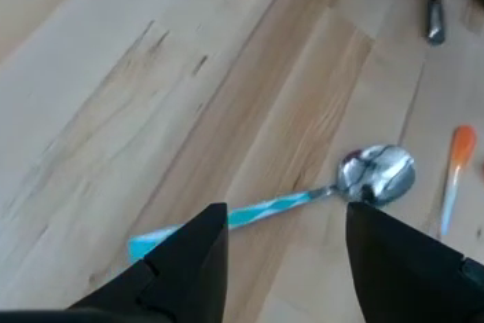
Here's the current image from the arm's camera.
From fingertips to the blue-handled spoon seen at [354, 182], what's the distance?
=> 0.167 meters
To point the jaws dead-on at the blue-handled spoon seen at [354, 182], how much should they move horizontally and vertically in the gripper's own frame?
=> 0.053 meters right, then 0.056 meters down
